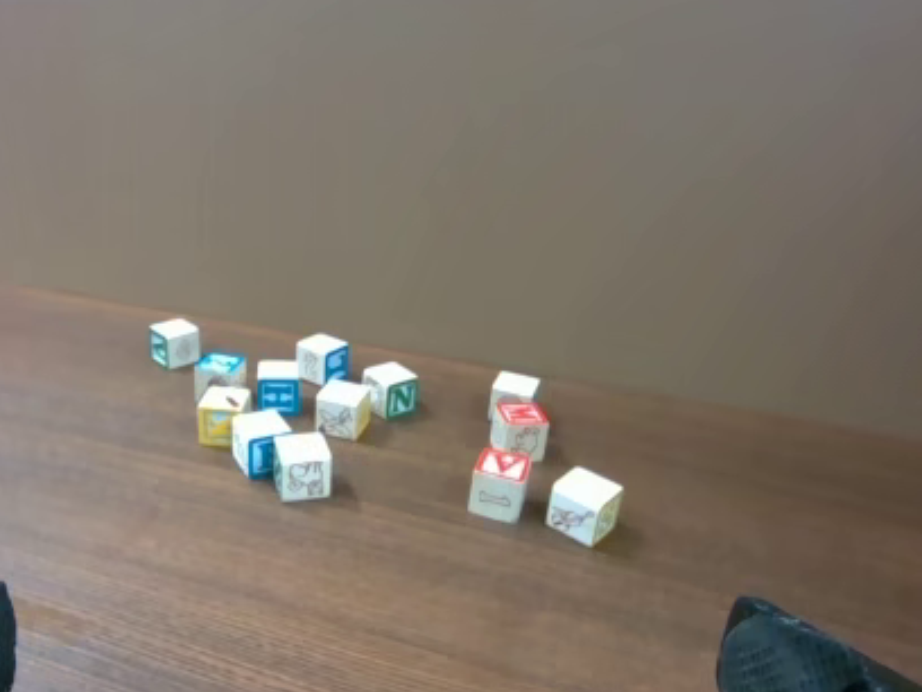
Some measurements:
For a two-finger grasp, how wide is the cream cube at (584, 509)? approx. 40 millimetres
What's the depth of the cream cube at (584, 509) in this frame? approx. 415 millimetres
